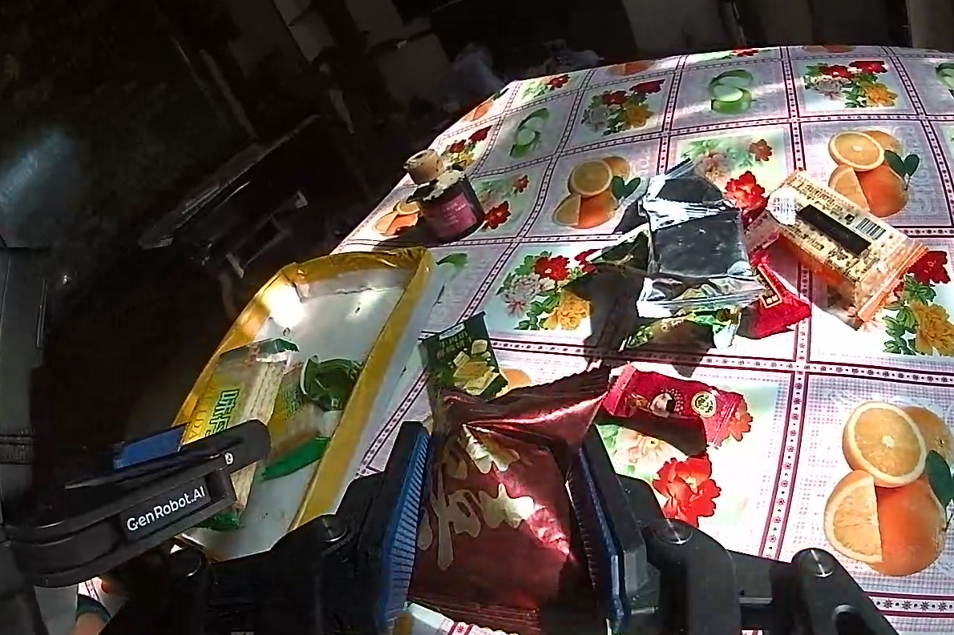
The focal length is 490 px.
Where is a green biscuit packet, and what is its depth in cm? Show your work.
Pixel: (459, 356)
Edges: (428, 375), (493, 352)
Apparent size = √((493 − 428)² + (375 − 352)²) = 69 px
Physical size ≈ 4.9 cm
Distance = focal length × physical size / apparent size = 490 × 4.9 / 69 = 34.8 cm
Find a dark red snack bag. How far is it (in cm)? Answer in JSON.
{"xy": [499, 540], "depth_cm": 9.1}
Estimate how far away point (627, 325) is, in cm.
30.9
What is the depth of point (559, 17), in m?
2.182
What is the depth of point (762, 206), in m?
0.277
